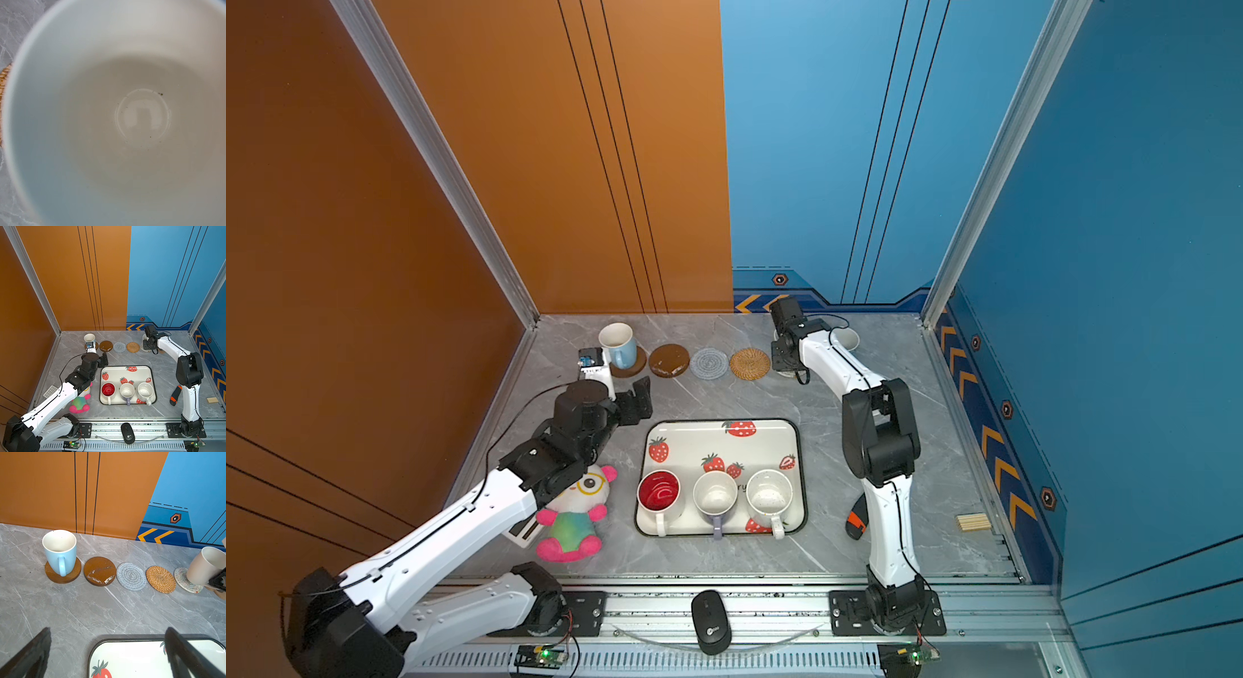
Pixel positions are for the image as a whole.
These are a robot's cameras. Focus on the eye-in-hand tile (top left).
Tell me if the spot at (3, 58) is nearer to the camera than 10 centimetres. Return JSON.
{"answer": false}

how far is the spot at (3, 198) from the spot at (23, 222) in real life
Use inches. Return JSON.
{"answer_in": 1.2}

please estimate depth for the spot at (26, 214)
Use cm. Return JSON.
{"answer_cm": 19.2}

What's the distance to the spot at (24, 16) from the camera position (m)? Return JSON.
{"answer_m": 0.206}

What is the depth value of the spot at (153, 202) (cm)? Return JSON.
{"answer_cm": 7.6}

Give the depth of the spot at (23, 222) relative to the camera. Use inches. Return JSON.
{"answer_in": 7.6}

